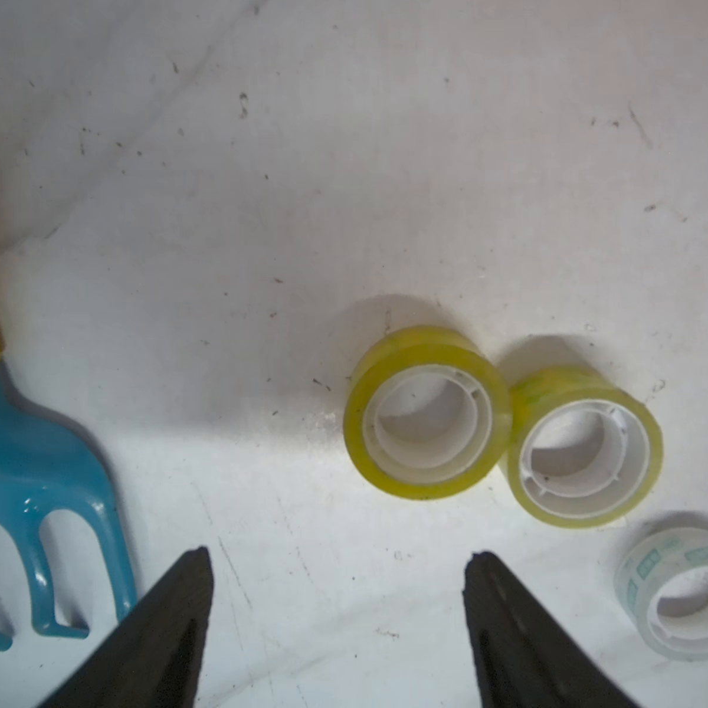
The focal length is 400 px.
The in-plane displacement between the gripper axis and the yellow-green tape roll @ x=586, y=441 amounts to 3.1 inches to the right and 0.2 inches up.
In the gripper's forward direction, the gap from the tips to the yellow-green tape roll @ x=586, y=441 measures 1.6 inches.
